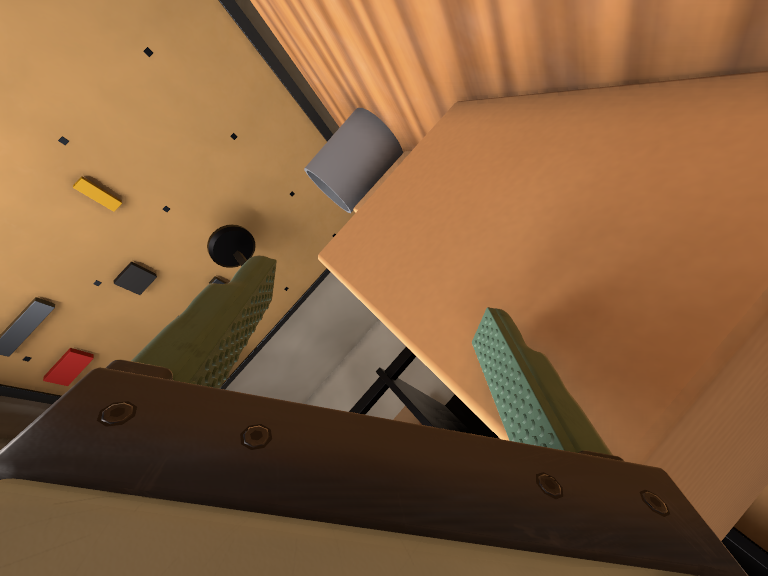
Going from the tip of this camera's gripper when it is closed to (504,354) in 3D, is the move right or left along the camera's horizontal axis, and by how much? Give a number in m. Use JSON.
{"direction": "right", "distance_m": 0.046}

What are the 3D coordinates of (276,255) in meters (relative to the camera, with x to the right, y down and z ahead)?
(-0.625, -0.189, 2.034)

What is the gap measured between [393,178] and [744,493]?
0.40 metres

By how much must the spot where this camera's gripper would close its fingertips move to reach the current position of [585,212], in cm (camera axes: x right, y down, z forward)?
(10.9, -4.7, 3.3)

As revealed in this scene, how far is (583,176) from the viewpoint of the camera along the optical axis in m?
0.20

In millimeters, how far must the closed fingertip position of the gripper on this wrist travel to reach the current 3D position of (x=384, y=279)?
109

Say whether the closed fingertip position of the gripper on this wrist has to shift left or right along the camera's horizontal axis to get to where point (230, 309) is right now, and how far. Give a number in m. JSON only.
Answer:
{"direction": "left", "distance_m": 0.044}

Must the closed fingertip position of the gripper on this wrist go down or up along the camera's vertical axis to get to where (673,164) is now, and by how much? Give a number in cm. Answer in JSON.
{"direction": "up", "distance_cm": 6.7}

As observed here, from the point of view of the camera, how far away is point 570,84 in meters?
0.26

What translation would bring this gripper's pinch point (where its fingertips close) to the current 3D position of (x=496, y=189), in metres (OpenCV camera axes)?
(0.079, -0.075, 0.089)

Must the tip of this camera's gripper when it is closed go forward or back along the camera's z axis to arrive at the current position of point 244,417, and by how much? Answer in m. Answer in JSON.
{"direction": "back", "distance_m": 0.095}

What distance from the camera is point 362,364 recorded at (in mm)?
2870

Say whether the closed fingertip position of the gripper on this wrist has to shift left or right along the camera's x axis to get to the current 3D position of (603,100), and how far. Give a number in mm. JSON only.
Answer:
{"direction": "right", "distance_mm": 144}

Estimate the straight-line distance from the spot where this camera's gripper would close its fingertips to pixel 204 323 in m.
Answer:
0.07

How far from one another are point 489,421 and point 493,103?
27.8 centimetres

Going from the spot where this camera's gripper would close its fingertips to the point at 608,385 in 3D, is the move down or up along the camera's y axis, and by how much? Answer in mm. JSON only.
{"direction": "down", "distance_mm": 31}

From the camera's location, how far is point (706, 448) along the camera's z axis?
0.15 meters

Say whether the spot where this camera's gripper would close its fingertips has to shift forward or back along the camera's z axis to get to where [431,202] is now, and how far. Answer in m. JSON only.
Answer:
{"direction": "forward", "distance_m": 0.129}

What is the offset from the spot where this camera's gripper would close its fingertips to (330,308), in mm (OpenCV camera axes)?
(-396, 146, 2446)

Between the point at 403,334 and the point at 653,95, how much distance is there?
0.20 meters
